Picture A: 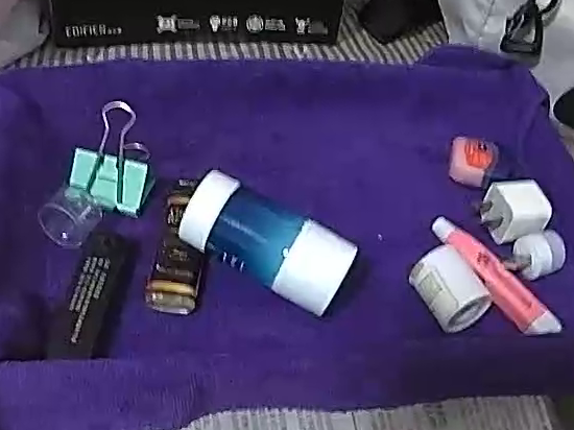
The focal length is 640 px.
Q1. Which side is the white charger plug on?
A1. right

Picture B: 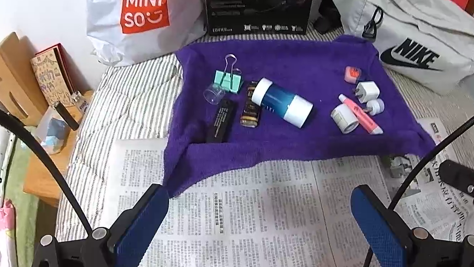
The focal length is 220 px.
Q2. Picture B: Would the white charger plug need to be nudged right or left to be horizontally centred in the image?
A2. left

